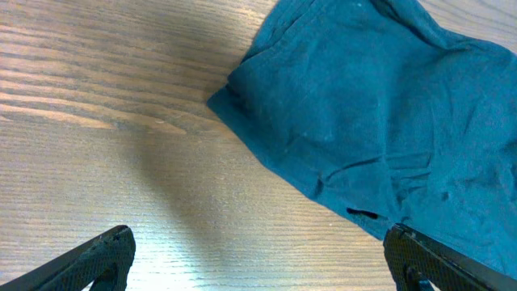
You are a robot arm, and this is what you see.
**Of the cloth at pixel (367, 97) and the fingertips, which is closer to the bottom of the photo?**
the fingertips

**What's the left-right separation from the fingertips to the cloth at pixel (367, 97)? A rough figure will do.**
right: 12 centimeters

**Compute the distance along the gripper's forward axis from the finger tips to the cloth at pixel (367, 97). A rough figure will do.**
22 centimeters

